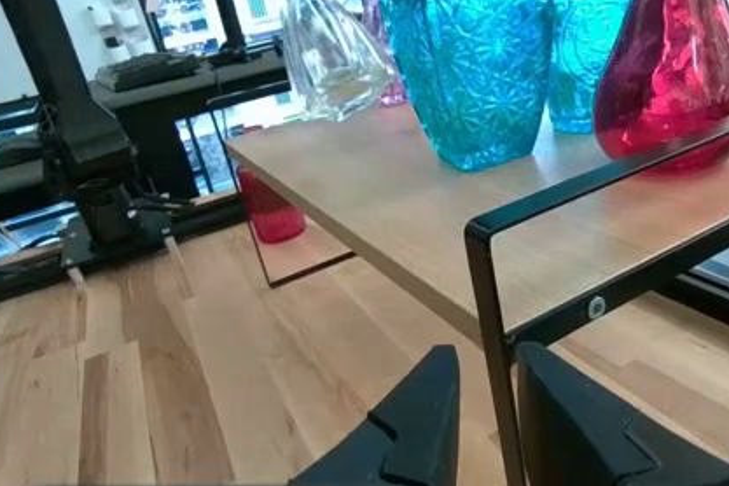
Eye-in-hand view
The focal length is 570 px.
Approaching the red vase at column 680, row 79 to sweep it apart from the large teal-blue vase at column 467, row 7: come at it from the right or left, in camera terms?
Left
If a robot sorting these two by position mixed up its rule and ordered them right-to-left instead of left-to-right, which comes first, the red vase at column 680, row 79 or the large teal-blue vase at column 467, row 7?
The red vase
